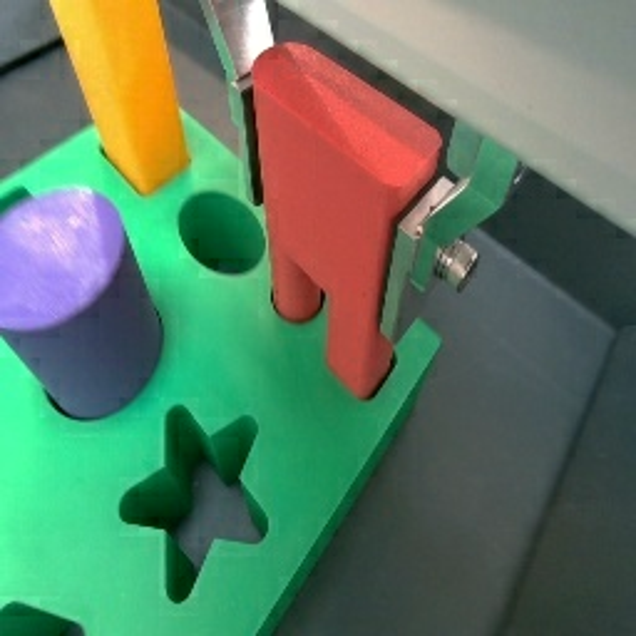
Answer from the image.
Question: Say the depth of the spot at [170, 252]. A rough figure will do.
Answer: 20 centimetres.

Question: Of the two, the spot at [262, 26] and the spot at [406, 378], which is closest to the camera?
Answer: The spot at [262, 26].

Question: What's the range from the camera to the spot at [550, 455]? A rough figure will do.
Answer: 21 centimetres.

